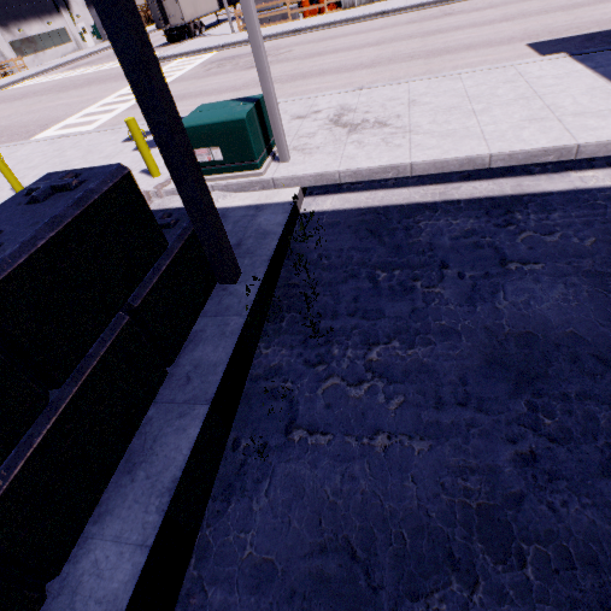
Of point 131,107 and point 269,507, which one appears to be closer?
point 269,507

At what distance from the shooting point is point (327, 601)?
9.97 feet

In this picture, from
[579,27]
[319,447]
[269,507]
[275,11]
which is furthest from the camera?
[275,11]

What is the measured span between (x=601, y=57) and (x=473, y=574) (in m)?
10.9

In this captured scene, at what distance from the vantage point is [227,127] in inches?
270

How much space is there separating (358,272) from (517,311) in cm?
212

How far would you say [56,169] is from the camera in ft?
34.1

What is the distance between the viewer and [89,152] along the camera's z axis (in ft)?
36.1

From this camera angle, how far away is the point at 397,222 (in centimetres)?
623

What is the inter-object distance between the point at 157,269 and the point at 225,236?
1152 mm

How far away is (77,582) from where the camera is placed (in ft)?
9.53

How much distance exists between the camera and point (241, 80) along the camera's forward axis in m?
15.9

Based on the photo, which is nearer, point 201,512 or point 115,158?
point 201,512

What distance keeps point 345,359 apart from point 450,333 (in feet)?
4.20

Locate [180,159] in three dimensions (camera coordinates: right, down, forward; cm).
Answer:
(-134, -156, 417)

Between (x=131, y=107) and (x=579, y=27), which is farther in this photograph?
(x=131, y=107)

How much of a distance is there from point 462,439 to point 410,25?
20.4 m

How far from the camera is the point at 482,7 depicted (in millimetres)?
17664

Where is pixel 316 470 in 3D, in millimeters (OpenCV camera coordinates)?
(111, 1608, 3764)

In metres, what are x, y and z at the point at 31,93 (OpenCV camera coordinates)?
(-18.22, -14.16, 26.18)

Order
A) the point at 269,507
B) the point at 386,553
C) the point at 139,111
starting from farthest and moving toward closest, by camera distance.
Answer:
the point at 139,111 > the point at 269,507 > the point at 386,553

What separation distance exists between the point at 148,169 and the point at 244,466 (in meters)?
6.83

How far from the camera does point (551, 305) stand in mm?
4479
